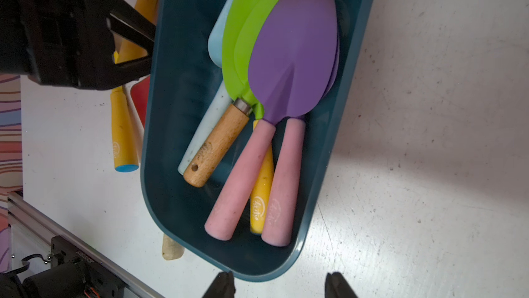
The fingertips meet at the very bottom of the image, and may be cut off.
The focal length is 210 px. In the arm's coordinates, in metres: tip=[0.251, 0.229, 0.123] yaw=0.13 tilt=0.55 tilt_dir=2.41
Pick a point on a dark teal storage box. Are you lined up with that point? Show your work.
Dark teal storage box: pixel (175, 108)
Spot straight below the gripper: (329, 215)
Offset right in the image ≈ -0.145 m
Offset up in the image ≈ 0.097 m
Image right, in the arm's axes = (cos(yaw), sin(yaw)) = (cos(0.13), sin(0.13)) = (0.992, 0.130)
Image up, in the arm's axes = (-sin(yaw), cos(yaw)) = (-0.130, 0.992)
Move = offset right × image right + offset up × image up = -0.145 × (0.992, 0.130) + 0.097 × (-0.130, 0.992) = (-0.156, 0.077) m
New position = tip + move = (0.251, 0.229) + (-0.156, 0.077) = (0.095, 0.306) m
Distance to move = √((-0.156)² + 0.077²) = 0.174 m
Lined up (within 0.02 m)? 0.174 ≥ 0.02, so no
